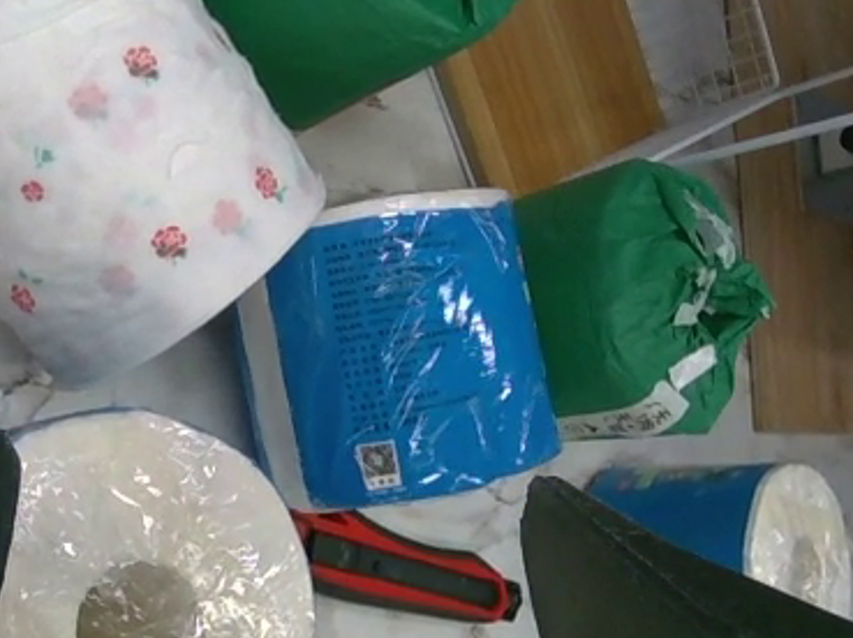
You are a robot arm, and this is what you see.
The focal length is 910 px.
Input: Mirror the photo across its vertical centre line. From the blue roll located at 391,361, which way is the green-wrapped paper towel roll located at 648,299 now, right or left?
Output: left
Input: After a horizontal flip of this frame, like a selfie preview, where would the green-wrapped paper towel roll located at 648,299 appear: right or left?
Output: left
